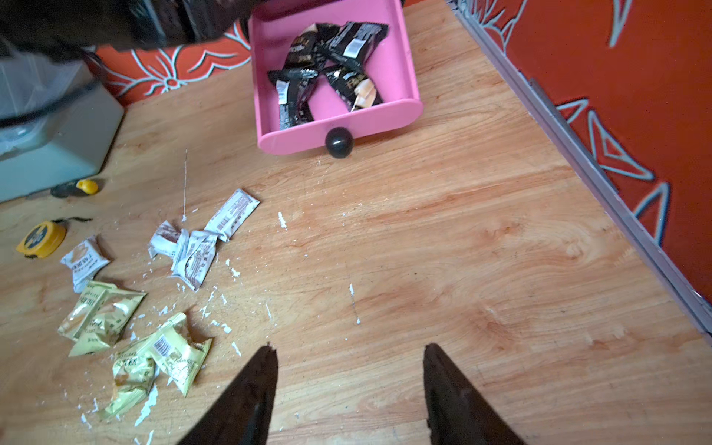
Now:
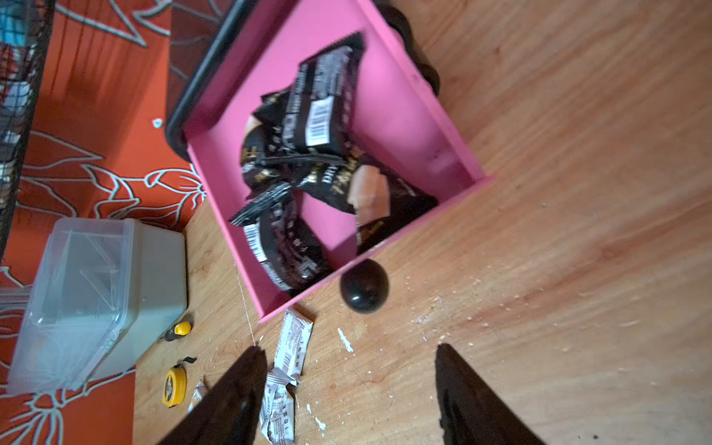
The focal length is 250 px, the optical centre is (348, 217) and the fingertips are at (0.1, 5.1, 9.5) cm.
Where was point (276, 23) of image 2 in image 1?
out of view
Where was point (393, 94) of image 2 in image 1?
[391, 63]
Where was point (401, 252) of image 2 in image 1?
[345, 176]
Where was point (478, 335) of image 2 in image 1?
[376, 226]
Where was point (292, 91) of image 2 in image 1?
[342, 28]
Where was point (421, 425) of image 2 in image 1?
[321, 271]
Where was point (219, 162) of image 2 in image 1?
[262, 42]
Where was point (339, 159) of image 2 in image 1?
[357, 69]
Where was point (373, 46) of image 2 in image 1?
[391, 37]
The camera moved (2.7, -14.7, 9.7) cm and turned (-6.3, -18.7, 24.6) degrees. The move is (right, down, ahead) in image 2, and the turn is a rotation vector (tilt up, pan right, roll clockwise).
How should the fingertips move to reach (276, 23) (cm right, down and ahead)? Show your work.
Match in image 1: out of view, so can't triangulate
Depth ≈ 18.2 cm
Right of the camera ≈ -5.2 cm
Down from the camera ≈ -13.2 cm
Offset = (right, down, depth) - fingertips = (-5.2, -13.2, 18.2) - (0.1, 5.1, 9.5) = (-5.3, -18.3, 8.7) cm
Between the fingers? no
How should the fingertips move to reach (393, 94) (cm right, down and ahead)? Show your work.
Match in image 1: (391, 63)
Lens distortion: small, but non-square pixels can throw off triangulation
Depth ≈ 14.9 cm
Right of the camera ≈ 2.7 cm
Down from the camera ≈ -6.9 cm
Offset = (right, down, depth) - fingertips = (2.7, -6.9, 14.9) - (0.1, 5.1, 9.5) = (2.6, -12.0, 5.4) cm
Between the fingers? no
